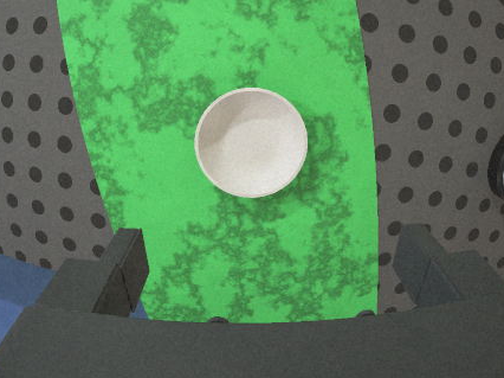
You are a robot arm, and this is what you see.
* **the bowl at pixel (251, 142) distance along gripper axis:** 0.201 m
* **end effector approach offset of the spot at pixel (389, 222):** 0.202 m
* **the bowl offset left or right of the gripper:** left: 0.007 m
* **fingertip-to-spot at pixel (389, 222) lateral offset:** right: 0.150 m
